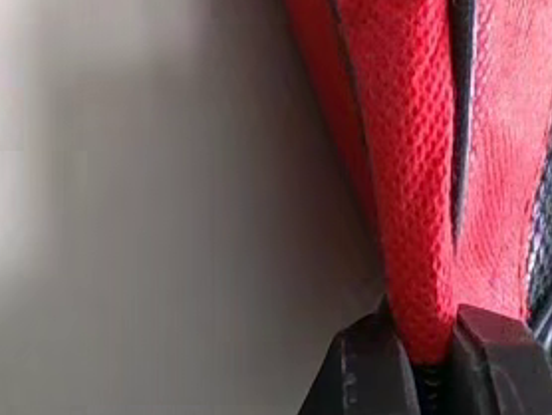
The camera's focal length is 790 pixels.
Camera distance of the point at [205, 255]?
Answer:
120 mm
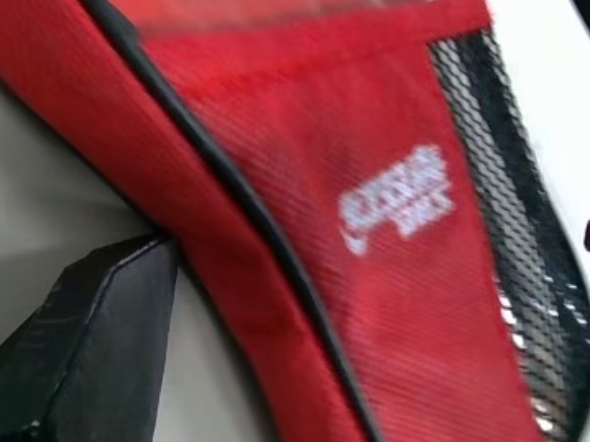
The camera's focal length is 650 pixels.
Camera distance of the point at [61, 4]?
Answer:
77 mm
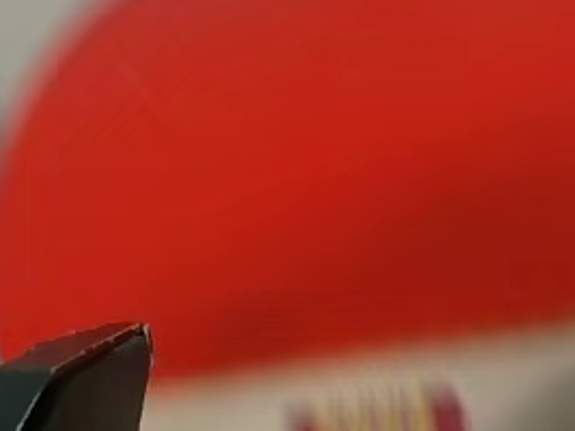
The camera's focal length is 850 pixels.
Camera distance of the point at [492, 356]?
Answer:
131 mm
